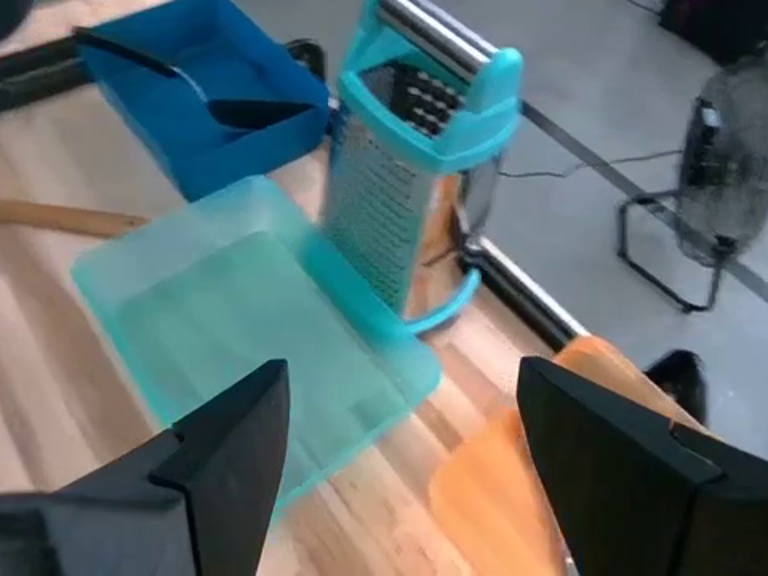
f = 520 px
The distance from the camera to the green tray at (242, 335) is 459 millimetres.
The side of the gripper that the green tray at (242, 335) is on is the left.
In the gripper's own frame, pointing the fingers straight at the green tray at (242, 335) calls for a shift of 119 millimetres left and 145 millimetres down.
